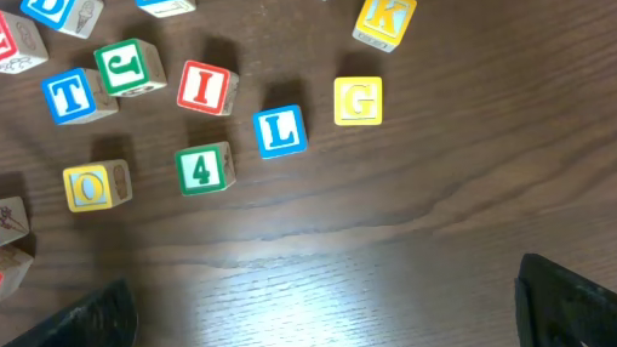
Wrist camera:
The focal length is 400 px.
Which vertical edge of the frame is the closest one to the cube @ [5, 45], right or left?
left
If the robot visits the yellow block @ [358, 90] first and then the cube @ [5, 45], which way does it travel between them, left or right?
left
